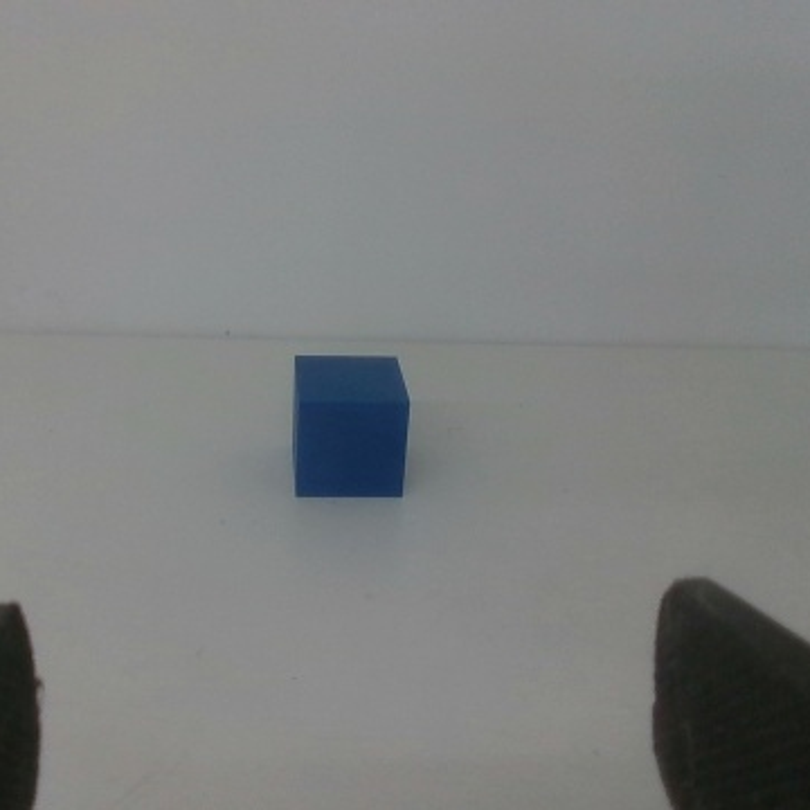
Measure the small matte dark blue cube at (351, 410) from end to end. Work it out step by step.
Real size ~ 7.2 cm
Endpoints: (351, 356), (351, 496)
Size in the image = 496 - 356 = 140 px
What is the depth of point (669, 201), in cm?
61.4
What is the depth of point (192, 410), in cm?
56.7
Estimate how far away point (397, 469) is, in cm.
48.3
